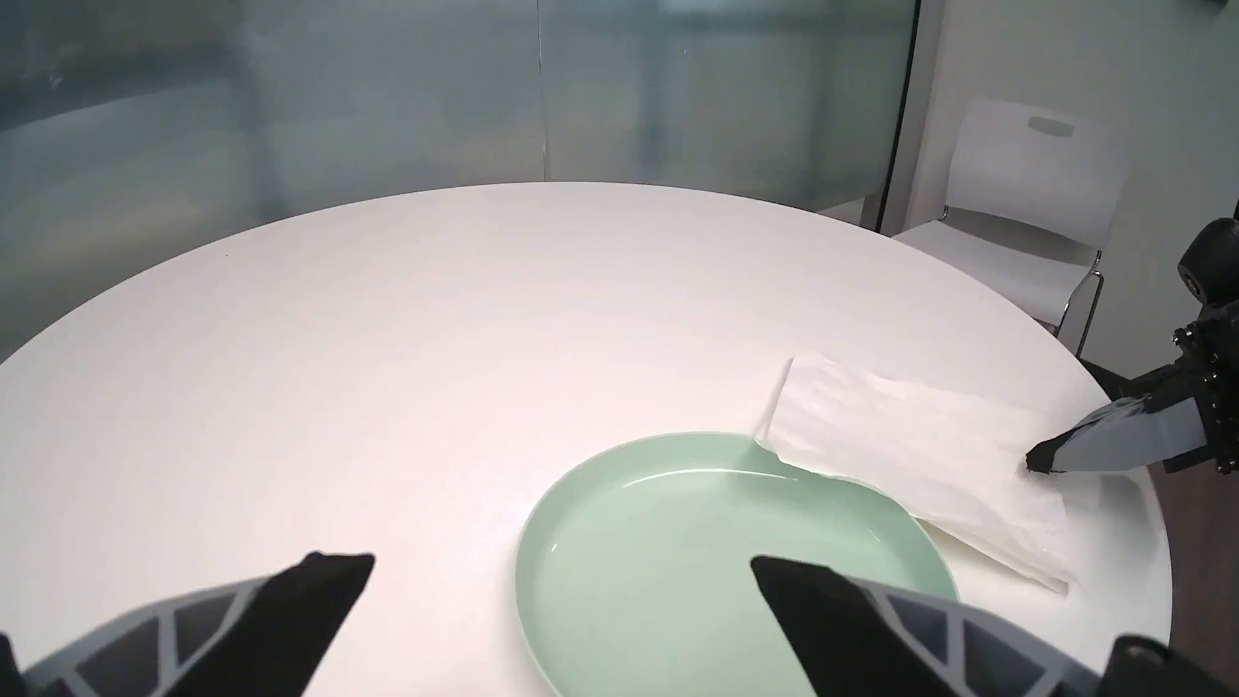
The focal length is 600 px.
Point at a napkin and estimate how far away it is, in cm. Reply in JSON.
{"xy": [913, 442], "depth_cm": 35.2}
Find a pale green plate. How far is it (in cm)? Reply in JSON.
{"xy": [695, 614], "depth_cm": 25.7}
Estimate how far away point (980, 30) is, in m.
1.602
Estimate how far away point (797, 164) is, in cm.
156.1
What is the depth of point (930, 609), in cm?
8.0
